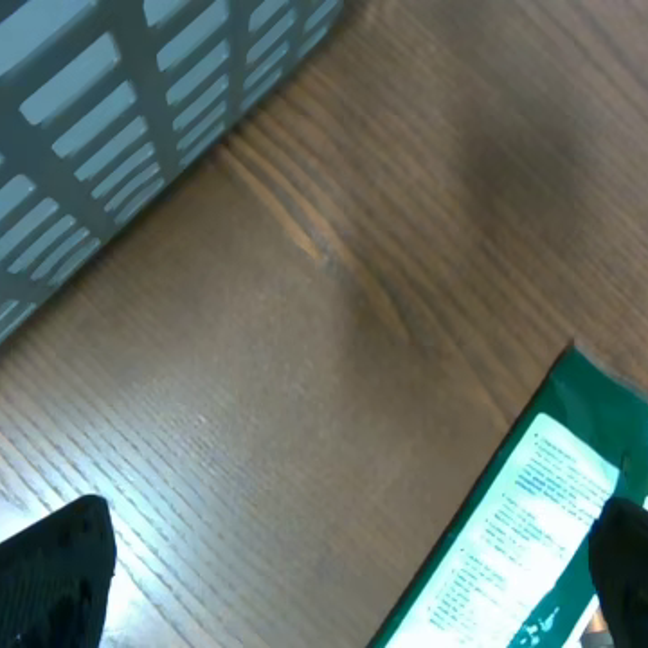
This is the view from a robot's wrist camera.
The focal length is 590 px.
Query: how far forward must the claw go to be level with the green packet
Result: 0.174 m
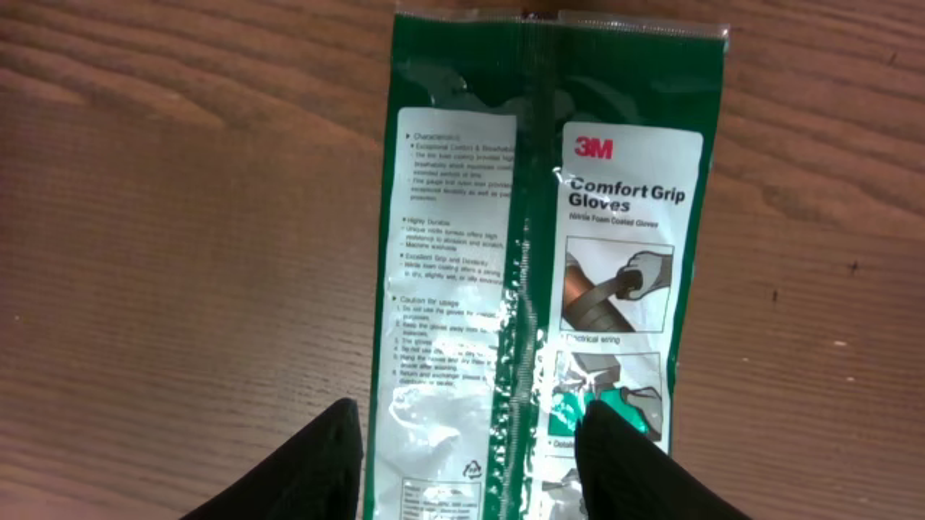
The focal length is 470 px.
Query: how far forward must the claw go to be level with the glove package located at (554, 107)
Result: 0.128 m
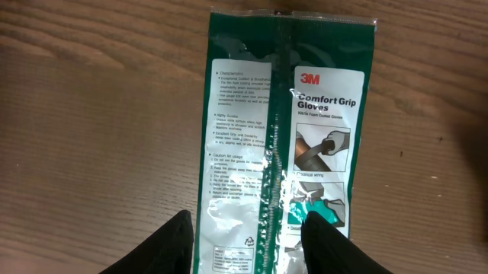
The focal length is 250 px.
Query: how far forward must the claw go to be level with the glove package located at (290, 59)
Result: 0.138 m
